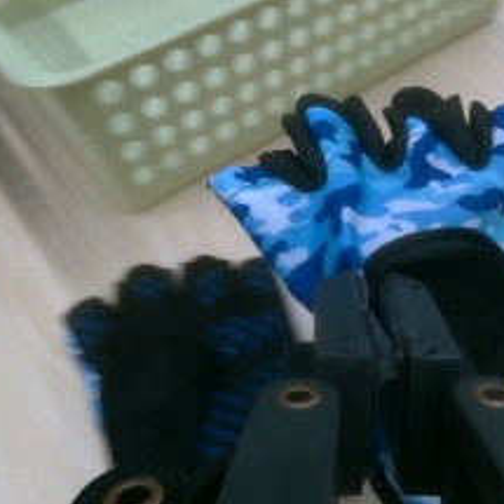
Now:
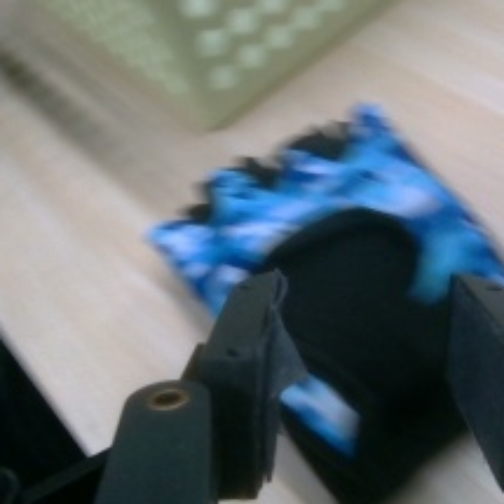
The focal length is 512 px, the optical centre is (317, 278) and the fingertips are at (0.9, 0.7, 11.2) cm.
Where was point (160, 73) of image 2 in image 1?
[91, 162]
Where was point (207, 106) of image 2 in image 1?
[127, 196]
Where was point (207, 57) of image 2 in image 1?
[129, 160]
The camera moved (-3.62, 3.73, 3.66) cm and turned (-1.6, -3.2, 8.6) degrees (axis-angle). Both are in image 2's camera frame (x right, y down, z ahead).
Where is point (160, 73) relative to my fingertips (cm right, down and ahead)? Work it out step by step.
Match in image 1: (91, 162)
Lens distortion: small
Without the rotation = (91, 162) rotated by (1.6, 3.2, -8.6) degrees = (108, 182)
Parallax in y = 182 - 73 = 109 px
Pixels from centre = 182 - 278 = -96 px
Depth = (focal length * move down - pixels from centre * move ahead) / parallax = (512 * 3.73 - (-96) * 3.66) / 109 = (1909.76 - (-351.36)) / 109 = 2261.12 / 109 = 20.7 cm
Right of the camera = (x - centre x) * depth / focal length = (160 - 317) * 20.7 / 512 = -6.3 cm
Down from the camera = (y - centre y) * depth / focal length = (73 - 278) * 20.7 / 512 = -8.3 cm
From the fingertips = (right, down, depth) - fingertips = (-6.3, -8.3, 20.7) - (0.9, 0.7, 11.2) = (-7.2, -9.0, 9.5) cm
Between the fingers? no
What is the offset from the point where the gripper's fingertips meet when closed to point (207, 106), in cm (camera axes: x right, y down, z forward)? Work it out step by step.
Match in image 1: (127, 196)
Lens distortion: small
Without the rotation = (127, 196) rotated by (1.6, 3.2, -8.6) degrees = (147, 210)
Parallax in y = 210 - 106 = 104 px
Pixels from centre = 210 - 278 = -68 px
Depth = (focal length * move down - pixels from centre * move ahead) / parallax = (512 * 3.73 - (-68) * 3.66) / 104 = (1909.76 - (-248.88)) / 104 = 2158.64 / 104 = 20.8 cm
Right of the camera = (x - centre x) * depth / focal length = (207 - 317) * 20.8 / 512 = -4.5 cm
Down from the camera = (y - centre y) * depth / focal length = (106 - 278) * 20.8 / 512 = -7.0 cm
From the fingertips = (right, down, depth) - fingertips = (-4.5, -7.0, 20.8) - (0.9, 0.7, 11.2) = (-5.4, -7.7, 9.6) cm
Between the fingers? no
